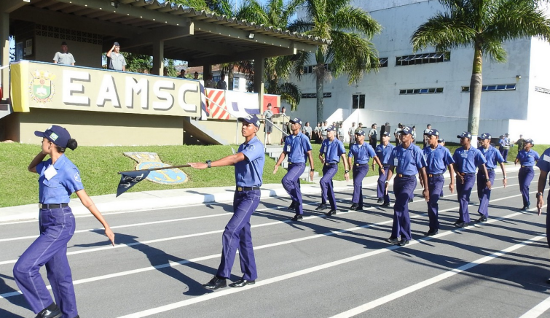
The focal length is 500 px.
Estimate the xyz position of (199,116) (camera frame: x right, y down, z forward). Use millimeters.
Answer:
(-2857, -1606, 18800)

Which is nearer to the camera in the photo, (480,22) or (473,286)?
(473,286)

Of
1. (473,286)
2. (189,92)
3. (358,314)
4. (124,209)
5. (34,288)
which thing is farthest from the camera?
(189,92)

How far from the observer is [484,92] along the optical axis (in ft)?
123

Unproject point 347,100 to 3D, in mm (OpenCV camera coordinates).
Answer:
(6463, -5257, 44752)

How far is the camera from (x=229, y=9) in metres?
29.0

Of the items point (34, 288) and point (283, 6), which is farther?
point (283, 6)

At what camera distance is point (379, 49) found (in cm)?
4315

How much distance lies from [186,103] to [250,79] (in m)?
17.7

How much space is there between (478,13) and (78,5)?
65.2 feet

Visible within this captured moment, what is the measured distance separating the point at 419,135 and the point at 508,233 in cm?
2973

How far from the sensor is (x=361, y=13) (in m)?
28.5

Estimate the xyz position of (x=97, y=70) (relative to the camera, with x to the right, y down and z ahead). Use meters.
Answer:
(-5.62, -2.80, 15.78)

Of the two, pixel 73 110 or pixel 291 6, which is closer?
pixel 73 110

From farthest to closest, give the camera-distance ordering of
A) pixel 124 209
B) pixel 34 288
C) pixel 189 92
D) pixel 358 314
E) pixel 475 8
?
pixel 475 8 → pixel 189 92 → pixel 124 209 → pixel 358 314 → pixel 34 288

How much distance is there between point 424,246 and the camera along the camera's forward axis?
8583 millimetres

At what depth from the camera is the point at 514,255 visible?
8132mm

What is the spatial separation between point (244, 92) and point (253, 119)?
15.4m

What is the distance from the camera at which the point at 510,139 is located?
1339 inches

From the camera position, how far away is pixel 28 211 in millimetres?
10120

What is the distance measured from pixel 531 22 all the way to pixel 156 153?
19.8 metres

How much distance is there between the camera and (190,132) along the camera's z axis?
19.7m

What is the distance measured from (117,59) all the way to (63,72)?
2.06 metres
